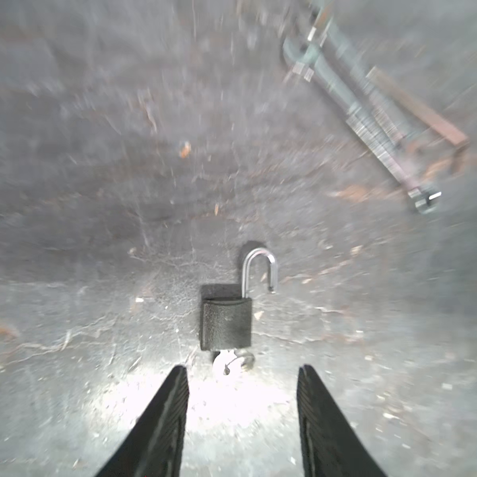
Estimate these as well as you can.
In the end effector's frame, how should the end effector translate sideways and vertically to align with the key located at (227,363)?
Left by 6 millimetres, down by 60 millimetres
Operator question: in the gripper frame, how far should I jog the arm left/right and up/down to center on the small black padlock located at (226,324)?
Left by 7 millimetres, down by 34 millimetres
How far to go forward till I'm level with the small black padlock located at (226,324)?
Around 61 millimetres
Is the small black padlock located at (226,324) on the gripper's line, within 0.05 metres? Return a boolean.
True
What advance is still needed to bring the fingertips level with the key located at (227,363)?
Around 56 millimetres
